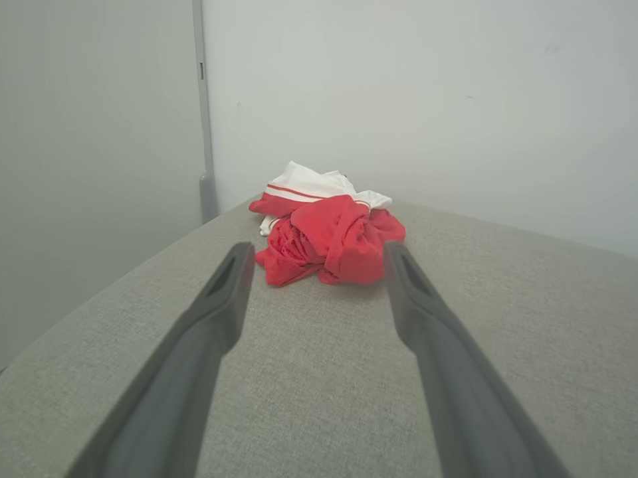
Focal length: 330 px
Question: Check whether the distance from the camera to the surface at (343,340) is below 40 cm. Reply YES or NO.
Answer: YES

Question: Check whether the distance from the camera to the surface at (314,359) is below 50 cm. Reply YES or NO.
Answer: YES

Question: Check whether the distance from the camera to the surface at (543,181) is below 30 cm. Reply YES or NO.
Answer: NO

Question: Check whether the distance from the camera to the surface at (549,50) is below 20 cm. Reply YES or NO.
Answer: NO

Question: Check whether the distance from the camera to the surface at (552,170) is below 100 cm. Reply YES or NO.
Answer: YES

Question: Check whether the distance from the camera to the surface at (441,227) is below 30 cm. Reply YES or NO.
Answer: NO

